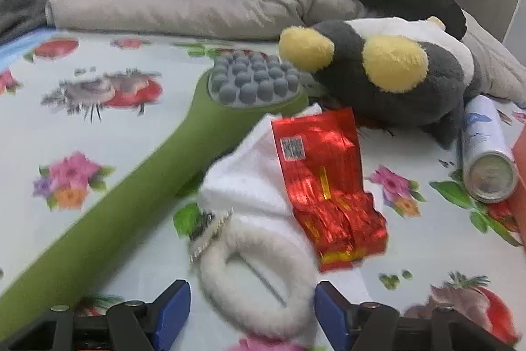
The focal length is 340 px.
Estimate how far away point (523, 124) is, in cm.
50.2
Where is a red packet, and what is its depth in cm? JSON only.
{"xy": [317, 149], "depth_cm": 21.3}
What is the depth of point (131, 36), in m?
0.414
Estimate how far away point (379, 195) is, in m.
0.248
